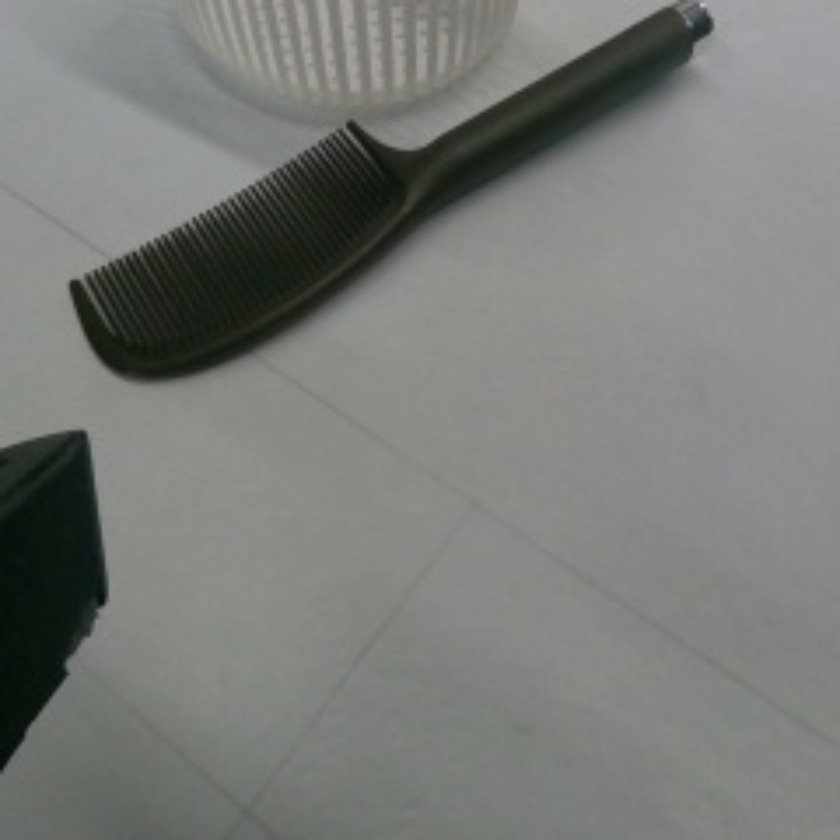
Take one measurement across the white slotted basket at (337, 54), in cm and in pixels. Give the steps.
Real size ≈ 9.2 cm
Edges: (211, 54), (484, 54)
Size in the image = 484 − 211 = 273 px
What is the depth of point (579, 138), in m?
0.249
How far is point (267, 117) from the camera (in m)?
0.260
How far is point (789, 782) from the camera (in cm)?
17.3
